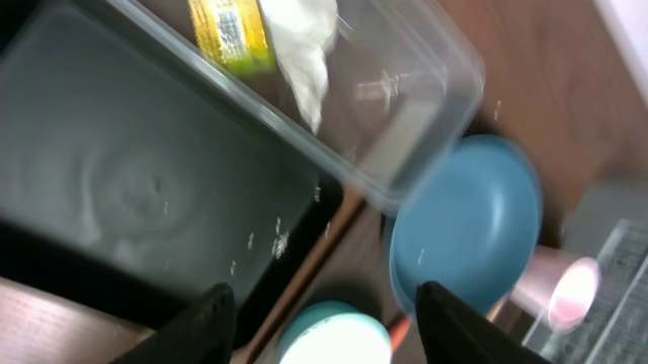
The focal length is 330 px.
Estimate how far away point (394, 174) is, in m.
0.276
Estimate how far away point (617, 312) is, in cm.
38.6
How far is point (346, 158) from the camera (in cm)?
33.0
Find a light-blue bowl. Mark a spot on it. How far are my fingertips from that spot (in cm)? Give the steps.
Where the fingertips would meet: at (323, 298), depth ~ 9.5 cm
Light-blue bowl: at (467, 228), depth ~ 40.1 cm
Forward = object depth - fingertip depth = 40.1 - 9.5 = 30.6 cm
Right of the fingertips ~ 17.3 cm
Down from the fingertips ~ 2.2 cm
Distance = sqrt(forward**2 + right**2 + down**2) = sqrt(30.6**2 + 17.3**2 + 2.2**2) = 35.2 cm
